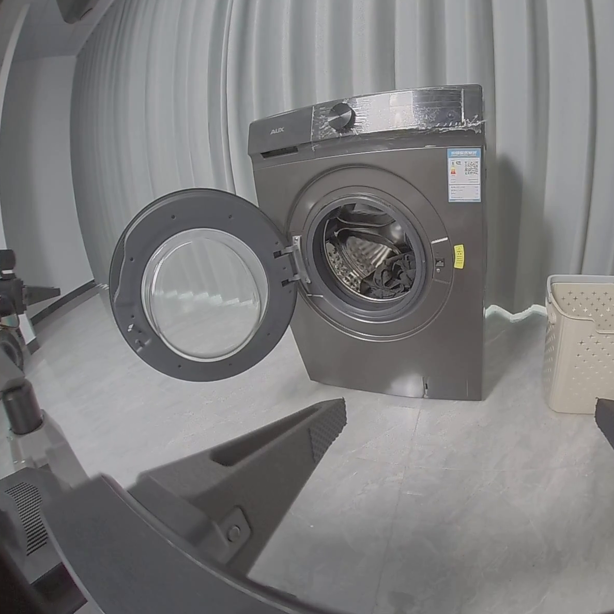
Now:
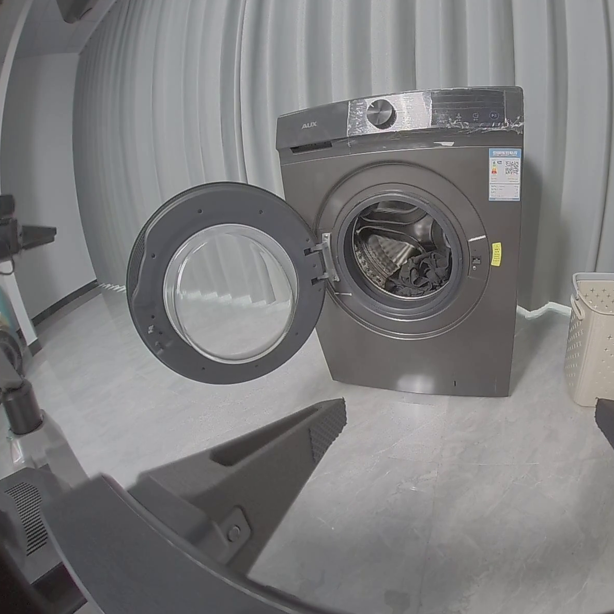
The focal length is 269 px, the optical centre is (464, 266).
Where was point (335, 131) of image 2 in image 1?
[301, 136]
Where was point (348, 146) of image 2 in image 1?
[312, 150]
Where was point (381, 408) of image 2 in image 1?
[354, 409]
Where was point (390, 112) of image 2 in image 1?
[349, 116]
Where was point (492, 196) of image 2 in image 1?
[452, 197]
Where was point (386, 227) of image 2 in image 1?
[363, 229]
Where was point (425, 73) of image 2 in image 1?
[403, 73]
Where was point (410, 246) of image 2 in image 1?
[387, 248]
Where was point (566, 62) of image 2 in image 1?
[547, 60]
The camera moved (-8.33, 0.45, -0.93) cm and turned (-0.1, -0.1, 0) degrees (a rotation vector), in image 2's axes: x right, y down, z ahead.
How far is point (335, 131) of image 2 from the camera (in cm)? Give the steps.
Same point in image 1: (301, 136)
Lens distortion: too large to triangulate
Depth: about 52.7 cm
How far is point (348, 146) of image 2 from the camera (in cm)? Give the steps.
Same point in image 1: (312, 150)
Lens distortion: too large to triangulate
Depth: about 54.0 cm
